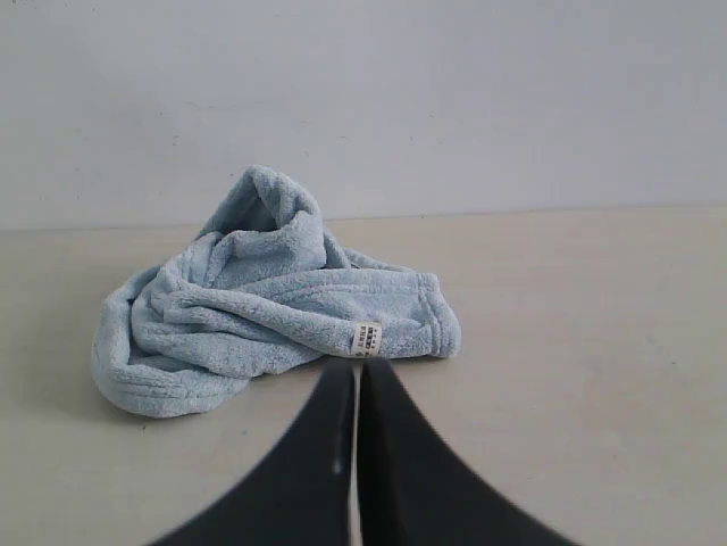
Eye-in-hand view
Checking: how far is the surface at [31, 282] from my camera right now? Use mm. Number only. 591
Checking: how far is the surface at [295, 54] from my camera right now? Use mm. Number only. 598
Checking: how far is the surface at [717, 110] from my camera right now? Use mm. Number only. 588
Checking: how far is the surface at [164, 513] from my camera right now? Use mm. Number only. 315
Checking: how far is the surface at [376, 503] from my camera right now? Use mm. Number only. 76
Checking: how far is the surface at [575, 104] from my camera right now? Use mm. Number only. 596
